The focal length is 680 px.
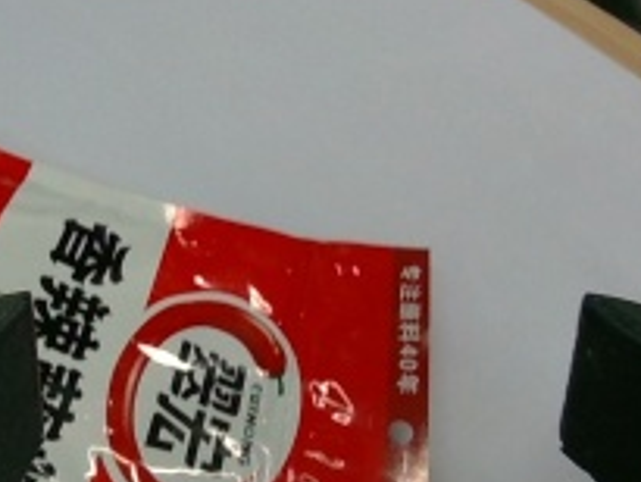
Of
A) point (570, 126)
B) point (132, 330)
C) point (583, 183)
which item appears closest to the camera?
point (132, 330)

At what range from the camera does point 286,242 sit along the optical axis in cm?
27.1

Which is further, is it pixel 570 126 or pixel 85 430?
pixel 570 126

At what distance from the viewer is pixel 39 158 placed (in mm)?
263

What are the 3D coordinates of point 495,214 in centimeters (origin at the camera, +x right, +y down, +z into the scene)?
(7.8, -1.1, 32.1)

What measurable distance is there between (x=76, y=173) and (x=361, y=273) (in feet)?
0.390

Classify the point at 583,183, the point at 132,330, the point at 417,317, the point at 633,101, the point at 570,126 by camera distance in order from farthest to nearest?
the point at 633,101, the point at 570,126, the point at 583,183, the point at 417,317, the point at 132,330

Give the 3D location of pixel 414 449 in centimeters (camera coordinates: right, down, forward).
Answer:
(2.9, 6.7, 21.8)

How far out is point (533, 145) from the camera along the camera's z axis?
0.359 meters

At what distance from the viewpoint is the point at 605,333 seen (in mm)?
91

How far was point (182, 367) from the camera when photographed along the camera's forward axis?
22.5cm

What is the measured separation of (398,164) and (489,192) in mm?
44

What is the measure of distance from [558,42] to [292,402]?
30.2 cm

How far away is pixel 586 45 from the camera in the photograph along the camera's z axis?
431mm

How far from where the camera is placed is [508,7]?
433 millimetres

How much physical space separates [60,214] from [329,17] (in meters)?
0.202

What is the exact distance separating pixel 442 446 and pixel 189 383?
92mm

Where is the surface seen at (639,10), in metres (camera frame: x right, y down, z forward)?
(0.774, -0.560, 1.799)

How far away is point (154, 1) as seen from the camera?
0.344 meters

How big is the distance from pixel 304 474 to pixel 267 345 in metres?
0.048

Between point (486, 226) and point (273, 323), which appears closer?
point (273, 323)

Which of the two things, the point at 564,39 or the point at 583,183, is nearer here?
the point at 583,183

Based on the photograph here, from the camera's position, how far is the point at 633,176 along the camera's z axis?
0.367 meters
